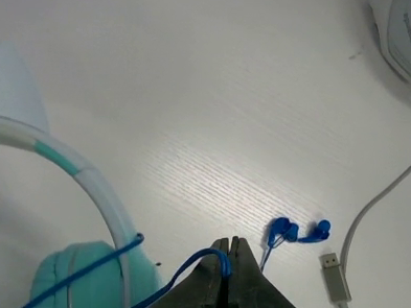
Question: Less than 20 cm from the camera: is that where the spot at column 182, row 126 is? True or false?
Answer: False

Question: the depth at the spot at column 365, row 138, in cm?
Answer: 41.8

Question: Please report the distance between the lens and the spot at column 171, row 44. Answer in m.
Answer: 0.386

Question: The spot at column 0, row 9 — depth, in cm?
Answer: 35.6

